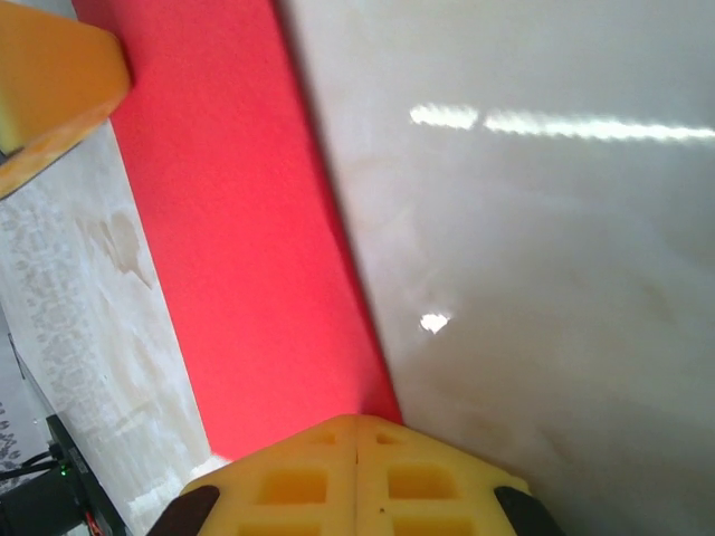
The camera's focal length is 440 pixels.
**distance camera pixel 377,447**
About 3.0 in

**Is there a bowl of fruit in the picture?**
No, there is no bowl of fruit in view.

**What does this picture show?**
Yellow gripper fingers point at a flat red strip lying on a glossy, pale marbled surface, with part of an orange-yellow object at the upper left and some dark equipment with wires at the lower left.

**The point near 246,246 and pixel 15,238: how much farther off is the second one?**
About 9.4 in

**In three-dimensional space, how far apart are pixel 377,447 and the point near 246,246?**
About 2.1 in

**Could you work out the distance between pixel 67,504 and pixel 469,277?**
About 19.7 in

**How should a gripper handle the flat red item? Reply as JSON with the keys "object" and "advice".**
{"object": "flat red item", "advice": "Approach one of its long edges, close the fingers gently, and lift slowly so it does not slip or get creased."}

